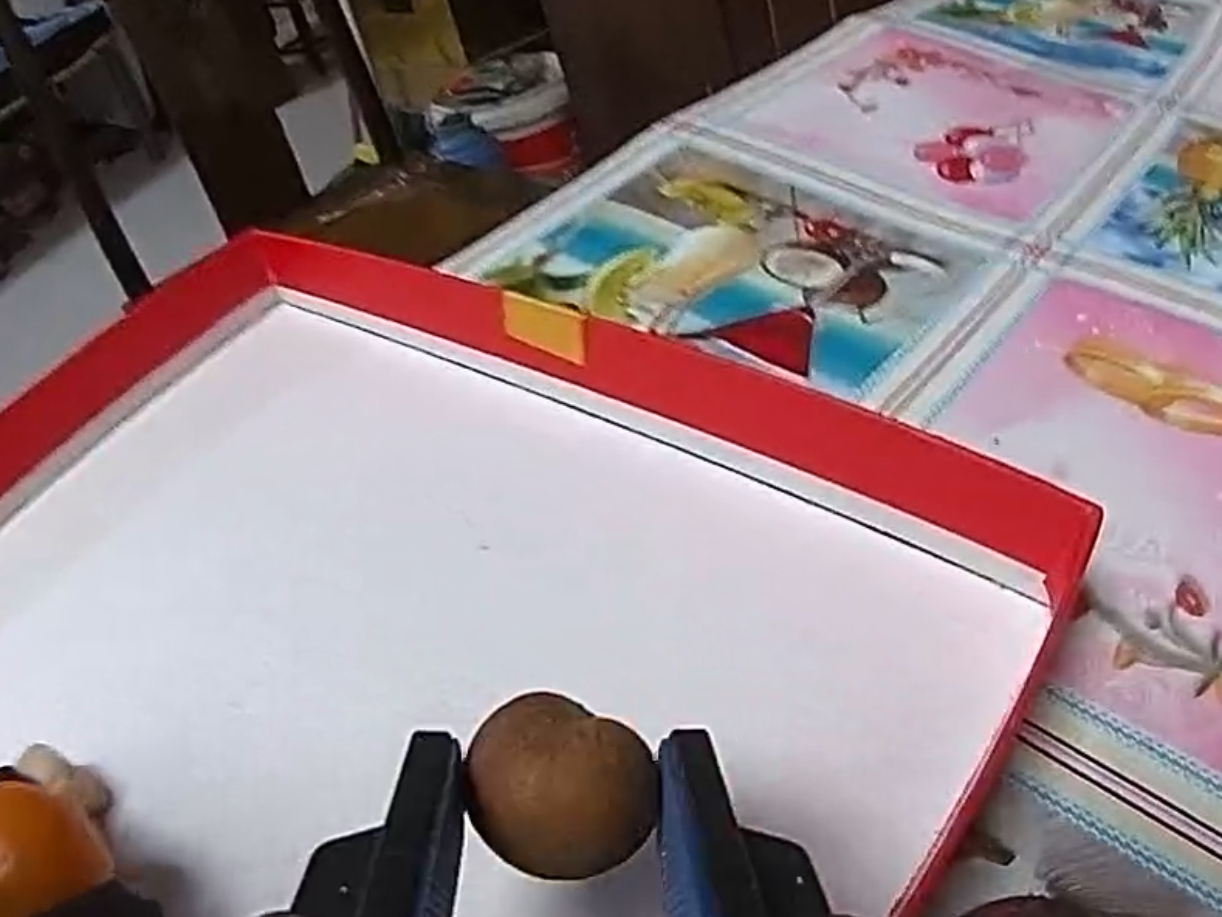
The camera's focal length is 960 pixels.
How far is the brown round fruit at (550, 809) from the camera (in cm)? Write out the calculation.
Real span ≈ 2.2 cm
Opposite edges: (521, 871), (596, 713)
Span in the image = √((596 − 521)² + (871 − 713)²) = 175 px
Distance from the camera = focal length × real span / span in the image = 960 × 2.2 / 175 = 12.1 cm
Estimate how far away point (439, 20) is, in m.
1.846
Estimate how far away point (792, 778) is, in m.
0.150
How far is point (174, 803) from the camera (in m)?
0.169
